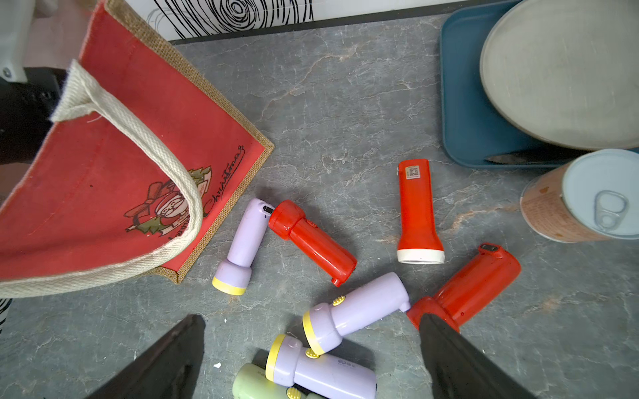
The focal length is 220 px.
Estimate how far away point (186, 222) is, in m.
0.303
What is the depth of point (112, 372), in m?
0.347
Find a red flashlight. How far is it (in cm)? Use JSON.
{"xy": [289, 223], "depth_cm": 28.4}
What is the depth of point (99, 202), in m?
0.176
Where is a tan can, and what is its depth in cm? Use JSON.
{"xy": [577, 202], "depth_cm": 20.0}
